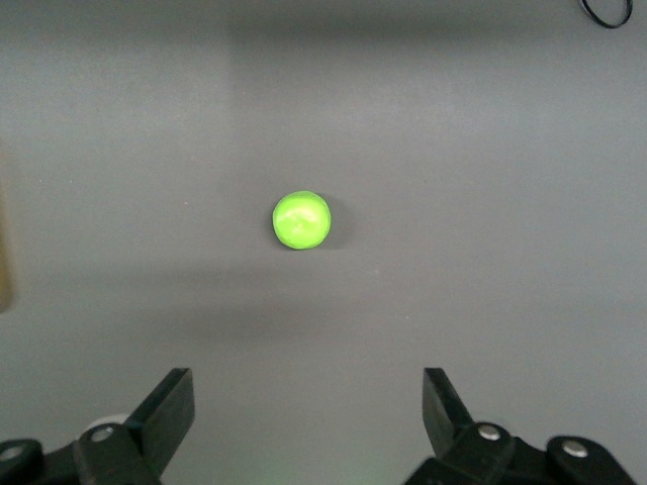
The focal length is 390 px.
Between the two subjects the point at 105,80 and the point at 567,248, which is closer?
the point at 105,80

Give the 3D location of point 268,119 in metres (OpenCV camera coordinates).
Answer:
(-0.079, -0.171, 0.537)

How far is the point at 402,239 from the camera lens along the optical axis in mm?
571

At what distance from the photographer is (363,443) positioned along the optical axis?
0.64 meters

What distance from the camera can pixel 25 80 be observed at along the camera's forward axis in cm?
52.6

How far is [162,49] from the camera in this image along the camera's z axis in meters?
0.52

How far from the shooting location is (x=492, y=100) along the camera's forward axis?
53.3 centimetres

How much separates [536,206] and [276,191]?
37.5cm

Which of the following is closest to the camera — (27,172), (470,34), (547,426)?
(470,34)

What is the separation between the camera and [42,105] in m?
0.53

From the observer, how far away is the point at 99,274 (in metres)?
0.58

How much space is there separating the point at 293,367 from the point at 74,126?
470mm

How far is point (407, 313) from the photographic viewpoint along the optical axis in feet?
1.95

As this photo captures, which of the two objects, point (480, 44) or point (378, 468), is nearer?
point (480, 44)

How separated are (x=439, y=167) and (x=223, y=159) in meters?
0.30

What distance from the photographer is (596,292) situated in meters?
0.59

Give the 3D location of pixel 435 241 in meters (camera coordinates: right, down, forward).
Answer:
(0.159, -0.003, 0.572)

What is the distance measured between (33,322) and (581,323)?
843 mm

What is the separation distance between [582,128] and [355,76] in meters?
0.33

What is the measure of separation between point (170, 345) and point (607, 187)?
68.9 centimetres

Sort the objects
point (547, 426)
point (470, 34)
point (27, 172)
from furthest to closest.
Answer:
point (547, 426), point (27, 172), point (470, 34)

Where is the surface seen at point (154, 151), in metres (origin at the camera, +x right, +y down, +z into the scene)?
(-0.241, -0.130, 0.545)

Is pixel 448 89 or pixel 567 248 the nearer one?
pixel 448 89
